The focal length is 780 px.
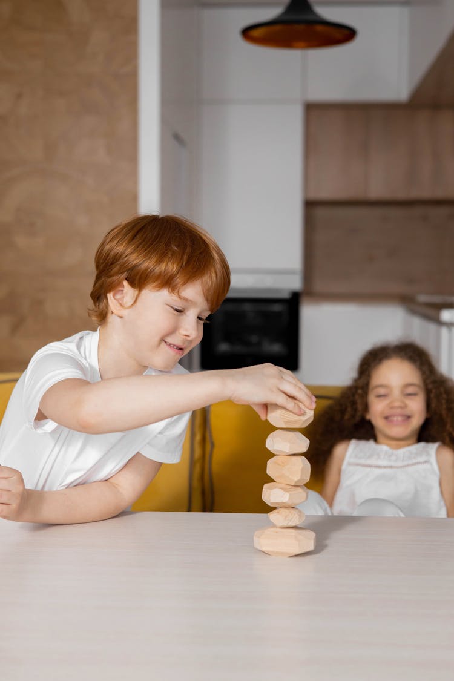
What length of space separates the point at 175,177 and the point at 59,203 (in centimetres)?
67

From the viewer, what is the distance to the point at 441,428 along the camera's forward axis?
1.57 metres

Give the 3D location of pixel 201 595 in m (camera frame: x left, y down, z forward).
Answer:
(0.02, 0.21, 0.63)

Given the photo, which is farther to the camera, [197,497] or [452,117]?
[452,117]

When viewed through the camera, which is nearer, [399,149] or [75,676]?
[75,676]

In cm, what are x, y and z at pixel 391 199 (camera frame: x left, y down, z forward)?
(-96, -83, 457)

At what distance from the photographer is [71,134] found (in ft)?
10.3

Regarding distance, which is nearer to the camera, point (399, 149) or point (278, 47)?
point (278, 47)

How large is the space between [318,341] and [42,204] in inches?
70.8

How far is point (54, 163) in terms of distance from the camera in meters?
3.16

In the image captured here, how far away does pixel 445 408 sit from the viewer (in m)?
1.56

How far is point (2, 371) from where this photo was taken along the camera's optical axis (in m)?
3.22

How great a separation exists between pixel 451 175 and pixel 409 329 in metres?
1.04

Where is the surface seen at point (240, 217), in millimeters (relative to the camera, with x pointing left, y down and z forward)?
(-77, -699, 4410)

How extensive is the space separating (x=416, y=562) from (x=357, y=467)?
0.81 metres

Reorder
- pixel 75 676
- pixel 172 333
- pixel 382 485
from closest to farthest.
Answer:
pixel 75 676 → pixel 172 333 → pixel 382 485

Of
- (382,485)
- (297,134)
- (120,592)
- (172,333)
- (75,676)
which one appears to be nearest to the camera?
(75,676)

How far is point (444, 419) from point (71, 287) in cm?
199

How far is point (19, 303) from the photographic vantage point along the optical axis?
321 centimetres

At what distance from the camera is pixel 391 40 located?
14.0 feet

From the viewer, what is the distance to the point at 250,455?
5.13 feet

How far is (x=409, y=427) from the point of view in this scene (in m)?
1.54

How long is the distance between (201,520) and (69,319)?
2.43 metres
